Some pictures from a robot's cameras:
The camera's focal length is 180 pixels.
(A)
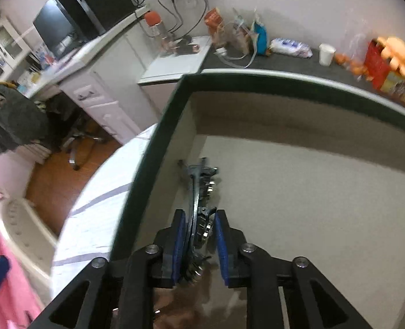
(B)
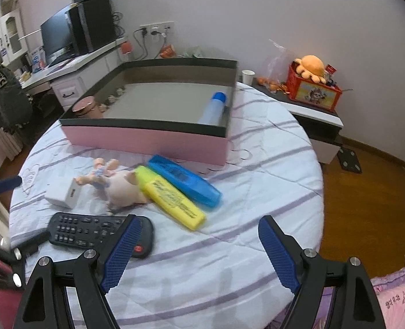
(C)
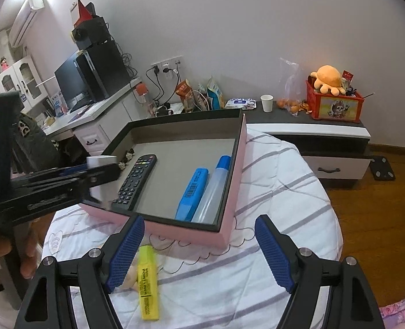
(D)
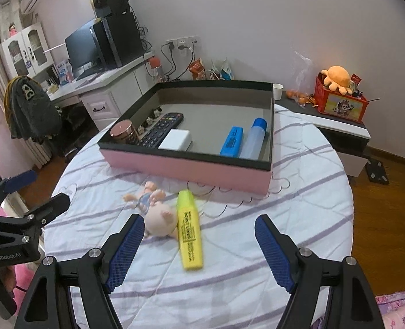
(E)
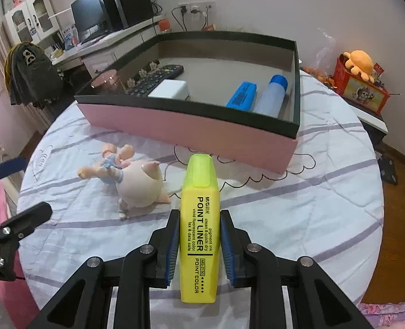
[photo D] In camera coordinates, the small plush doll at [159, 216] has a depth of eighteen centimetres.
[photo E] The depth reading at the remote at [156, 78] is twenty-five centimetres.
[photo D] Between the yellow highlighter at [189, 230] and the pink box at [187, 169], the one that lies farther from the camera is the pink box.
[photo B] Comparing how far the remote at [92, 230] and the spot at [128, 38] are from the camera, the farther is the spot at [128, 38].
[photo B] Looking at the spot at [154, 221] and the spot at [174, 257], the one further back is the spot at [154, 221].
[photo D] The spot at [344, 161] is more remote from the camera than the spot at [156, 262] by sixty-five centimetres.
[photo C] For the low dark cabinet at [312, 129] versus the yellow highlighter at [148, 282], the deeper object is the low dark cabinet.
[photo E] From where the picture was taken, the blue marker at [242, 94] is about nineteen centimetres away.
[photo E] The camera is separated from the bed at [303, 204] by thirteen centimetres.
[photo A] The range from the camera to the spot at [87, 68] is forty-nine centimetres.
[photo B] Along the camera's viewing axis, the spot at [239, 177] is twenty-one centimetres out.
